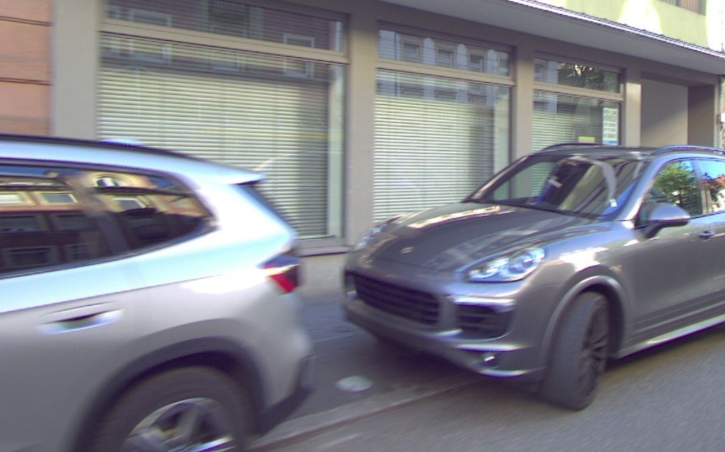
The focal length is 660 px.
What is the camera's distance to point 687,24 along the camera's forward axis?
38.8ft

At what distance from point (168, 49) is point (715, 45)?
10.8 meters

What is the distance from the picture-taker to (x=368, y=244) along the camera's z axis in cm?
483

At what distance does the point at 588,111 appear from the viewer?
1096 centimetres

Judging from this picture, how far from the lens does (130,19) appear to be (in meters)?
6.52

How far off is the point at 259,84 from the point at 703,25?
9444 mm

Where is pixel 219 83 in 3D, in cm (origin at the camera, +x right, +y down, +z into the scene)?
(-151, -147, 712)

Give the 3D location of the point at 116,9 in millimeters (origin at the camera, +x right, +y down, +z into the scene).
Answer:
(-2364, -2018, 6459)

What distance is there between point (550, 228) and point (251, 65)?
4.21 meters

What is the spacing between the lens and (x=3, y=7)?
550 cm

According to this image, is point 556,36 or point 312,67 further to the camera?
point 556,36

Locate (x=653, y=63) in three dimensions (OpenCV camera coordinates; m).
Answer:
(5.19, -2.78, 11.26)

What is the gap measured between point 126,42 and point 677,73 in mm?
9868

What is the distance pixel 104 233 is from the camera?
273 cm

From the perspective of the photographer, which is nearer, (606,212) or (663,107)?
(606,212)

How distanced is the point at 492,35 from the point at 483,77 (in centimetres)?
56

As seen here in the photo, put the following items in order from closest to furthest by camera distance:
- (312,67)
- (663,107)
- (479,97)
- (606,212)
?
(606,212) → (312,67) → (479,97) → (663,107)

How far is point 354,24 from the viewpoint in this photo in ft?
24.6

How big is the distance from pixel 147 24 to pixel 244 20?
1.29 metres

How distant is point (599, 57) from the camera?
1035cm

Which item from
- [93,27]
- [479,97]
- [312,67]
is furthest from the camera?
[479,97]

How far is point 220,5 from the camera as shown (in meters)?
7.04
